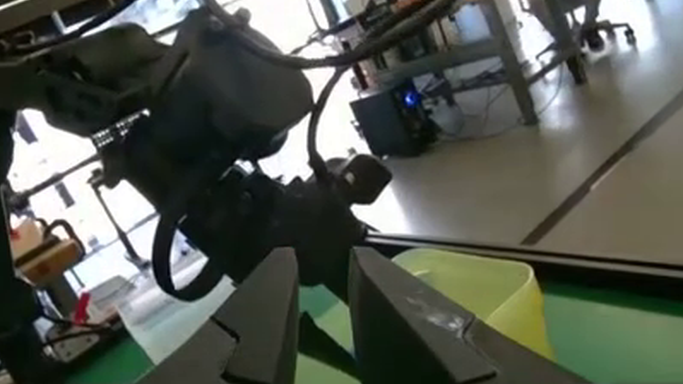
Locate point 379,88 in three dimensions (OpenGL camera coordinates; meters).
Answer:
(0.241, 0.695, -3.782)

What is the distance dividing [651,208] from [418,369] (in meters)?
2.23

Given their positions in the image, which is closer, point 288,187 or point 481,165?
point 288,187

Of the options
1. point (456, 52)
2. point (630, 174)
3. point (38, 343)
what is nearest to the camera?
point (38, 343)

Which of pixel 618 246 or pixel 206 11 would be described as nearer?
pixel 206 11

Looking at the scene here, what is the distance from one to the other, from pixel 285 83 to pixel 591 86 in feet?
11.53

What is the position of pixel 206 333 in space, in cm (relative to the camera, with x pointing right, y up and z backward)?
(-1.7, -1.8, -7.0)

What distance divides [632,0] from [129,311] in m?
4.83

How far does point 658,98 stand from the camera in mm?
2844

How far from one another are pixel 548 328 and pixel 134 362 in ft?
1.49

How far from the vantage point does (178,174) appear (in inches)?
11.99

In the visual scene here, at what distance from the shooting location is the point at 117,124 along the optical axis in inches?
12.81

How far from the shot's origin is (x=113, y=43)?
312 millimetres

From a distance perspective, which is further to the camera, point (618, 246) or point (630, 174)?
point (630, 174)

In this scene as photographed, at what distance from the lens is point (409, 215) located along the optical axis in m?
2.89

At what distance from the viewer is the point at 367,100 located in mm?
3780

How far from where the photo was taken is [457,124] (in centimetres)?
381.8

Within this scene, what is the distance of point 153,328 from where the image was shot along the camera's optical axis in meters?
0.56

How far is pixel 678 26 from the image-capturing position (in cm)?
360.0

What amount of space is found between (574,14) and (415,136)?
4.173 feet

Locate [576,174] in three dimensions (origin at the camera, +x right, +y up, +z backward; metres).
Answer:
(0.991, 0.079, -2.497)

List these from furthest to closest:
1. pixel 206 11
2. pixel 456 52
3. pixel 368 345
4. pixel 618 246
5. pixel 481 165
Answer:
pixel 456 52
pixel 481 165
pixel 618 246
pixel 206 11
pixel 368 345

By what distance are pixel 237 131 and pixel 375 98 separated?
138.30 inches
